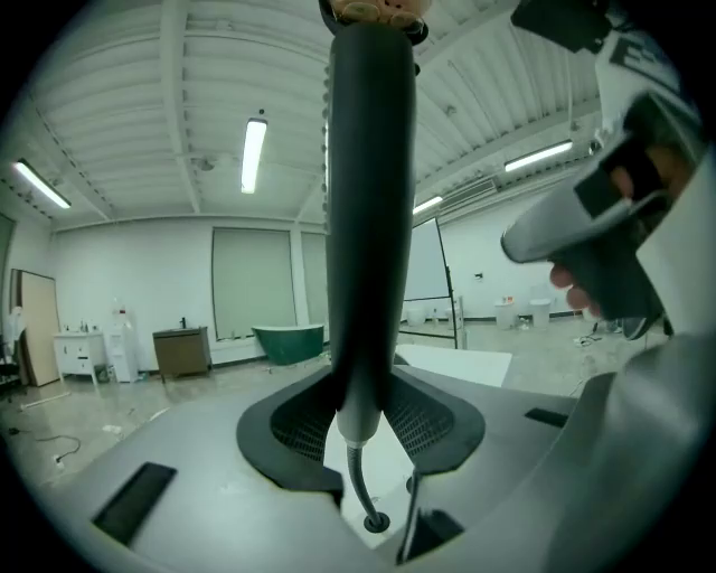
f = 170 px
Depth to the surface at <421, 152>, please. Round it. 285cm
